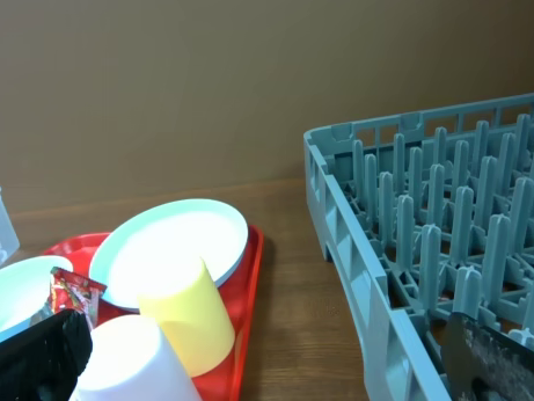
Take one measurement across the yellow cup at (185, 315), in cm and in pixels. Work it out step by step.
Actual size ≈ 9.4 cm
Endpoints: (160, 264), (212, 368)
Size in the image = sqrt((212 - 160)^2 + (368 - 264)^2) = 116 px
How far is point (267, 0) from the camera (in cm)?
51.2
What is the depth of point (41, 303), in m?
0.413
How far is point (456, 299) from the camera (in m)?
0.243
